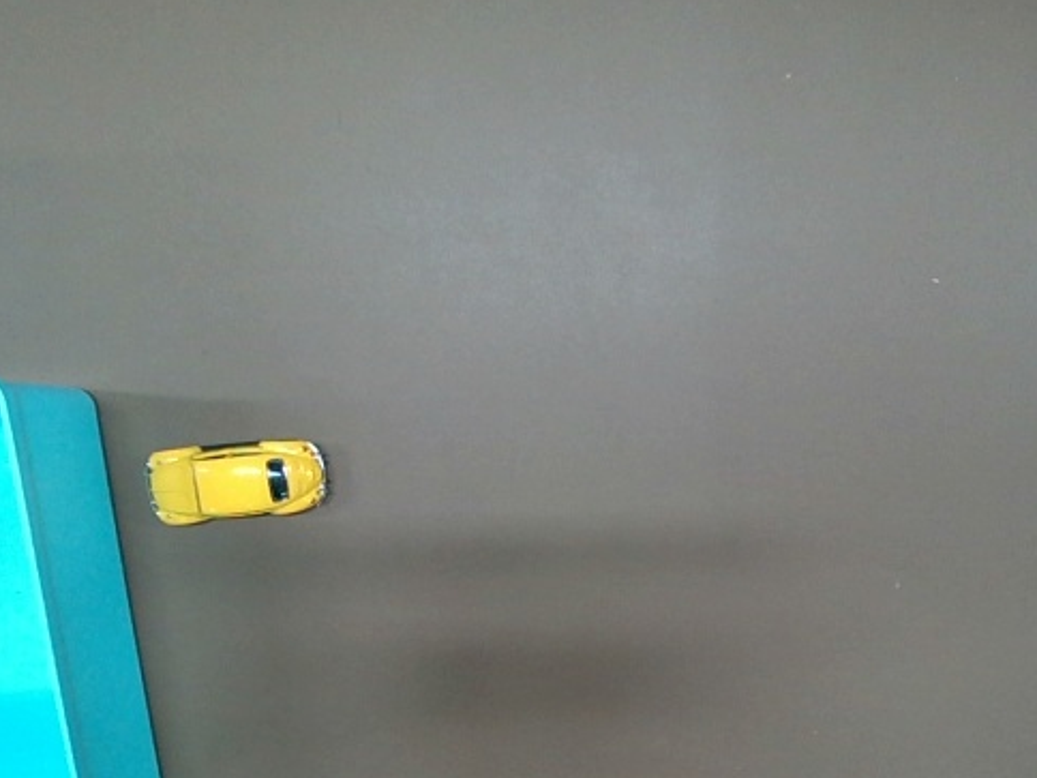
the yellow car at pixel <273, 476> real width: 4.4 centimeters
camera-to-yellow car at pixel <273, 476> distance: 50.2 centimeters
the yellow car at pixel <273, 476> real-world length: 10.6 centimeters
